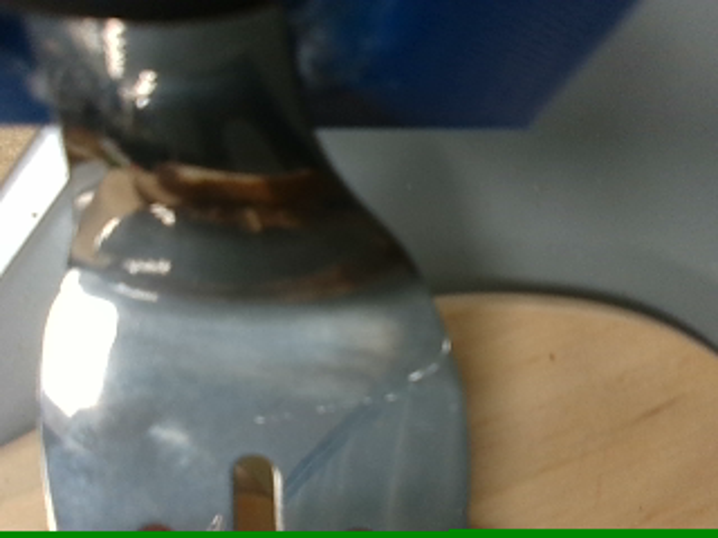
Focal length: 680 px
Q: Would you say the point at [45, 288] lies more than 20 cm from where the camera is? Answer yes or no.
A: No
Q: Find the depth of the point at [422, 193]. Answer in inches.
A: 4.9 in
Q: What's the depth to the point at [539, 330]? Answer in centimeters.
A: 11.3 cm
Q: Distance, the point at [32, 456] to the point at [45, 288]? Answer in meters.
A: 0.030 m
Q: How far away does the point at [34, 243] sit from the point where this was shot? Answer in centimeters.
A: 12.1 cm
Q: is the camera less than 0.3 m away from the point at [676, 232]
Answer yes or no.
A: Yes
